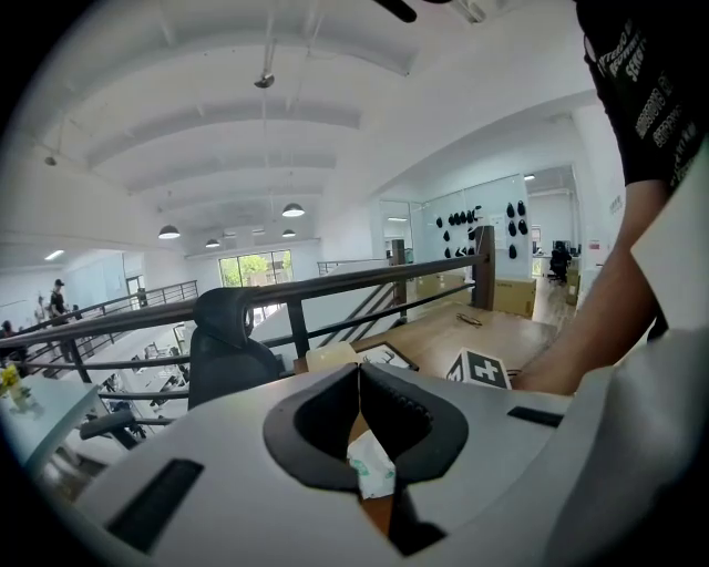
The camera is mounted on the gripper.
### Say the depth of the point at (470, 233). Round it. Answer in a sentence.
In camera coordinates, the point at (470, 233) has a depth of 3.0 metres.

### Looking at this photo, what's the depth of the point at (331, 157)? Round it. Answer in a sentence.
Looking through the camera, the point at (331, 157) is about 3.6 metres away.

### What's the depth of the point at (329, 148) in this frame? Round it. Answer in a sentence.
The distance between the camera and the point at (329, 148) comes out to 3.2 metres.

